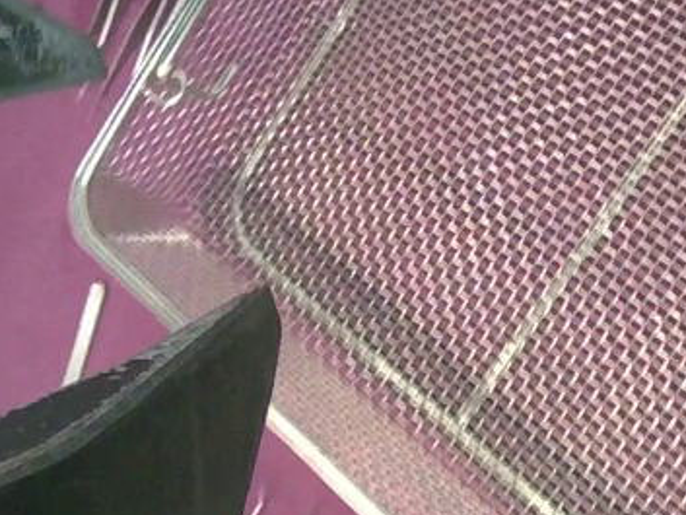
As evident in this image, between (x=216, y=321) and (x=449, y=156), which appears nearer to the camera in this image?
(x=216, y=321)

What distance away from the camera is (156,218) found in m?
0.404

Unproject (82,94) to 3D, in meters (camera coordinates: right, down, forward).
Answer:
(-0.133, -0.086, 0.470)

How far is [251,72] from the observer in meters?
0.389

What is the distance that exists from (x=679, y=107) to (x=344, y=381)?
18.3 centimetres

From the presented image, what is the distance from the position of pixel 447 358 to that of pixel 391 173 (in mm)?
86

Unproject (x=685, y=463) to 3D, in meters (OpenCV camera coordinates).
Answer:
(0.129, 0.079, 0.304)

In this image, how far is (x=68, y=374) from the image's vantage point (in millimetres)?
462

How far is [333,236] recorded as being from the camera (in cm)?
38.7

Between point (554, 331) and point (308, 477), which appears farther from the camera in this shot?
point (308, 477)

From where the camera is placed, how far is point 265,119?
1.342 ft

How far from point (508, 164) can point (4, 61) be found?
184 mm

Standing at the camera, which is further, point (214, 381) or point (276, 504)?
point (276, 504)

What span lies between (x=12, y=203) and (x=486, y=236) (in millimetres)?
273

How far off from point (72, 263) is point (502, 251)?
235mm

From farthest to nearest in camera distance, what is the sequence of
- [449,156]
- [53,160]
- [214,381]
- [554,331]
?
[53,160], [449,156], [554,331], [214,381]

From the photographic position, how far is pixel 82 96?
1.544 feet

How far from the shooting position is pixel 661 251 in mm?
314

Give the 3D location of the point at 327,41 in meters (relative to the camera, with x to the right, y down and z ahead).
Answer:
(-0.006, -0.100, 0.395)

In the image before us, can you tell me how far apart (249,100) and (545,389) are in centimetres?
18.8

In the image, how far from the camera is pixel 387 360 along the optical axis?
1.210 ft

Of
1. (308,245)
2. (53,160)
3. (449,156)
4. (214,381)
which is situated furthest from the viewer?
(53,160)

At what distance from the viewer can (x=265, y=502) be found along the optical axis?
398 mm
